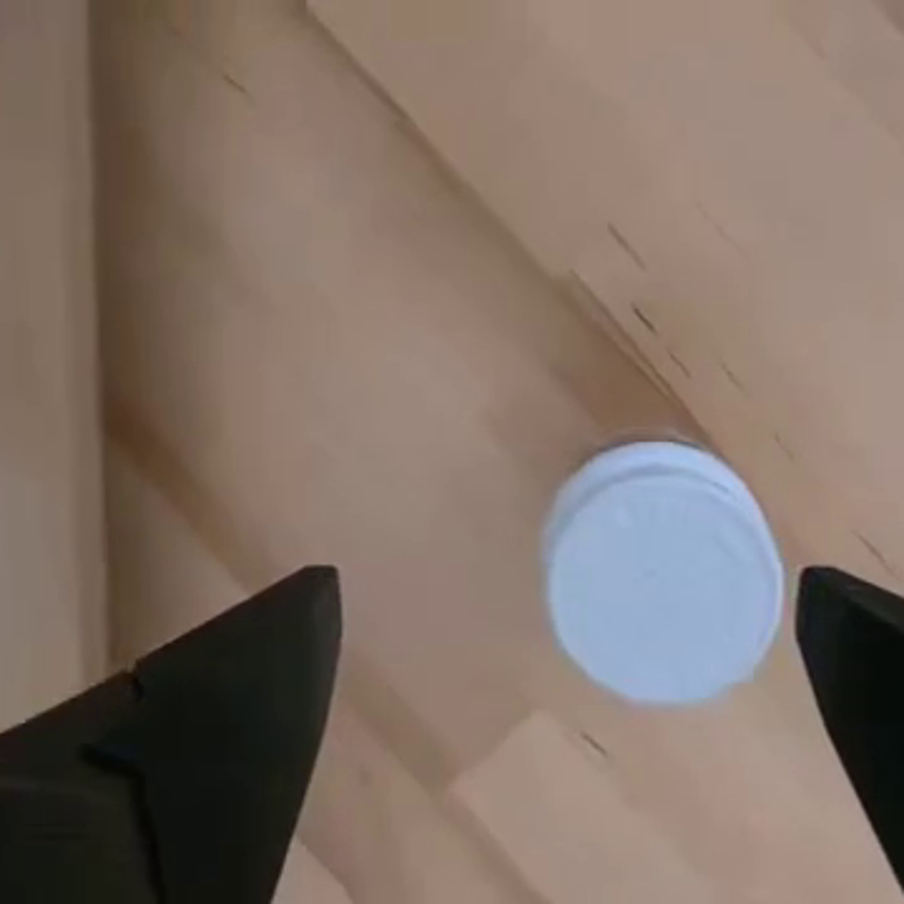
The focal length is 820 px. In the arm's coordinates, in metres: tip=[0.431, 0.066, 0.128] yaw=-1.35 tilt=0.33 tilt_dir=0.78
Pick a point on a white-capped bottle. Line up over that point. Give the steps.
White-capped bottle: pixel (664, 568)
Where the gripper would land: (600, 541)
Error right in the picture: about 0.011 m
Error up in the picture: about -0.006 m
Picture right, in the arm's axes = (cos(yaw), sin(yaw)) = (cos(-1.35), sin(-1.35)) = (0.219, -0.976)
Picture up, in the arm's axes = (-sin(yaw), cos(yaw)) = (0.976, 0.219)
Move = error right * picture right + error up * picture up = 0.011 * (0.219, -0.976) + (-0.006) * (0.976, 0.219) = (-0.003, -0.012) m
New position = tip + move = (0.431, 0.066) + (-0.003, -0.012) = (0.428, 0.054) m
Distance to move = sqrt((-0.003)^2 + (-0.012)^2) = 0.012 m
Lined up to begin with (within 0.02 m)? 0.012 < 0.02, so yes
